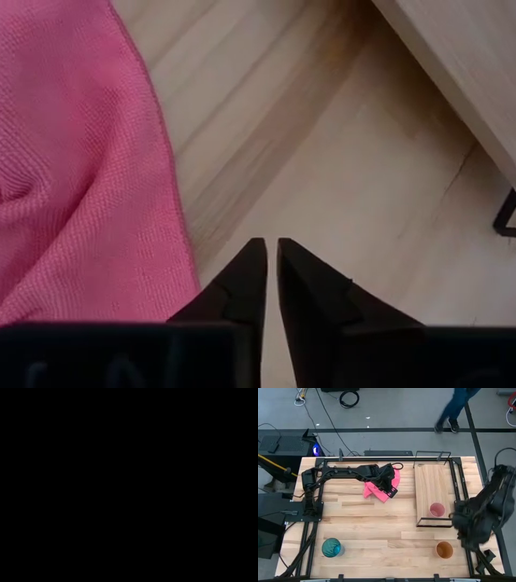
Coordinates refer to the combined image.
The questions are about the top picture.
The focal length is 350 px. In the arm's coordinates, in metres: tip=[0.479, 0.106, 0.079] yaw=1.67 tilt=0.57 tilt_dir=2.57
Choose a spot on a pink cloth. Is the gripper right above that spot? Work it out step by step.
Pink cloth: pixel (14, 161)
Going straight down, the gripper lands at: (204, 246)
Error right in the picture: about -0.082 m
Error up in the picture: about 0.034 m
Picture right, in the arm's axes = (cos(yaw), sin(yaw)) = (cos(1.67), sin(1.67)) = (-0.099, 0.995)
Picture up, in the arm's axes = (-sin(yaw), cos(yaw)) = (-0.995, -0.099)
Move = error right * picture right + error up * picture up = -0.082 * (-0.099, 0.995) + 0.034 * (-0.995, -0.099) = (-0.026, -0.085) m
New position = tip + move = (0.479, 0.106) + (-0.026, -0.085) = (0.453, 0.021) m
Length of the move = sqrt((-0.026)^2 + (-0.085)^2) = 0.089 m
Lined up (within 0.02 m)? 0.089 >= 0.02, so no
